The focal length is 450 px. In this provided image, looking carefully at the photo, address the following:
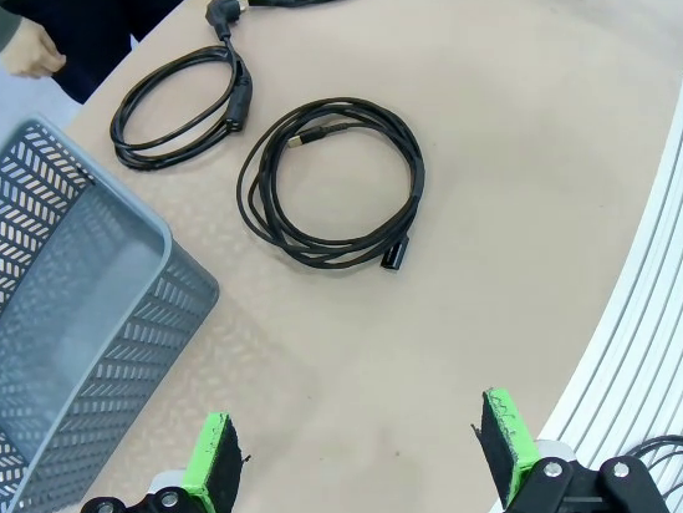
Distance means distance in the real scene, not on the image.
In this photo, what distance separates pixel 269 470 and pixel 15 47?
0.67m

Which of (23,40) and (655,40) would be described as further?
(23,40)

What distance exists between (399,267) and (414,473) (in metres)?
0.18

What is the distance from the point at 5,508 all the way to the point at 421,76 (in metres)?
0.57

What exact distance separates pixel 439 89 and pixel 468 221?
0.476ft

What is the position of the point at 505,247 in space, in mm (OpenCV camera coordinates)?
(146, -9, 383)

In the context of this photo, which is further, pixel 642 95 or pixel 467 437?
pixel 642 95

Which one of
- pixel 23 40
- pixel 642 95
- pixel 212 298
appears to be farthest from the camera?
pixel 23 40

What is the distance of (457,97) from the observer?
0.43 meters

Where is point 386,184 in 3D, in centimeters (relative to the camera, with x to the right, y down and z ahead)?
(4.0, -6.5, 40.6)

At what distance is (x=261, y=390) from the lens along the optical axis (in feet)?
1.20

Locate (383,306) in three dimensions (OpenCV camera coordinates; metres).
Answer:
(0.036, 0.042, 0.377)

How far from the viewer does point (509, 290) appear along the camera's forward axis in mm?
373

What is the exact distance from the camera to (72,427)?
10.41 inches

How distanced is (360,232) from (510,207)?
14.1cm

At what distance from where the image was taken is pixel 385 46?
449mm

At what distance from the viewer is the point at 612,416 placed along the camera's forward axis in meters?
0.47

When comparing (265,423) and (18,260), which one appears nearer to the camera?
(265,423)

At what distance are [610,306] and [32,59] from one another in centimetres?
88.8

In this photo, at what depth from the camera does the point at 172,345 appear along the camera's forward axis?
0.35 meters

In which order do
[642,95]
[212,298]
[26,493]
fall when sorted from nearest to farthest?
[26,493], [212,298], [642,95]

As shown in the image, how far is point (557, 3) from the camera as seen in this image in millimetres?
461

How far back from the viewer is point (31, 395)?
1.215 ft
